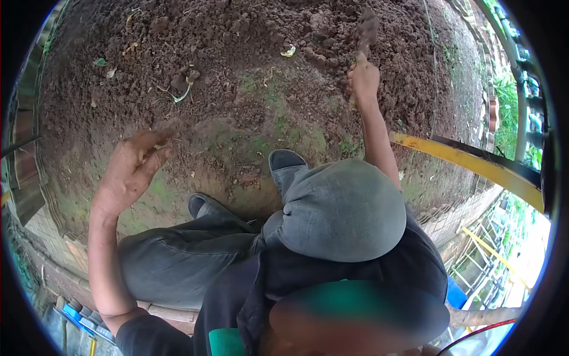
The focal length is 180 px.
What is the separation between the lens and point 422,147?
1.279 ft

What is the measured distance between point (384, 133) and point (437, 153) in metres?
0.226

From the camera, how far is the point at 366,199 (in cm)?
14.2

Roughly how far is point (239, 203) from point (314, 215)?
40.4 cm

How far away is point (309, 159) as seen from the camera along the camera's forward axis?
0.528 metres

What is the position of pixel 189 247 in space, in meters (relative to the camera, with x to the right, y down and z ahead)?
(-0.156, 0.130, 0.276)

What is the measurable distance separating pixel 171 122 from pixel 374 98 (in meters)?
0.492

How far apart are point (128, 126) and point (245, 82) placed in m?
0.374

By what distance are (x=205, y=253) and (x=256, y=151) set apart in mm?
303

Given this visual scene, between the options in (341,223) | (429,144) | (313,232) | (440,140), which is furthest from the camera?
(440,140)

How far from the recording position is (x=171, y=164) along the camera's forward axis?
0.458 m

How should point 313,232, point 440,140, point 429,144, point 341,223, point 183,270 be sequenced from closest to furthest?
point 341,223 < point 313,232 < point 183,270 < point 429,144 < point 440,140

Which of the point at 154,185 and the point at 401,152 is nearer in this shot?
the point at 154,185

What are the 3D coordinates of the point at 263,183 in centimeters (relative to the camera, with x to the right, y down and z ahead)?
(-4.4, 2.7, 53.9)

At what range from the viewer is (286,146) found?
504 millimetres

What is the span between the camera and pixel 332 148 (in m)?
0.548

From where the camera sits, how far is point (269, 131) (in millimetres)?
481

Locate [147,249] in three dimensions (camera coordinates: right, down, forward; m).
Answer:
(-0.204, 0.117, 0.212)

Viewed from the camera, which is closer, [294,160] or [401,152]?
[294,160]

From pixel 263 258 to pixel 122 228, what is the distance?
26.44 inches

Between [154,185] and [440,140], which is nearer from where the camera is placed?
[154,185]

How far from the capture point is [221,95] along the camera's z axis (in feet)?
1.401

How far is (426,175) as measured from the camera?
2.235 feet
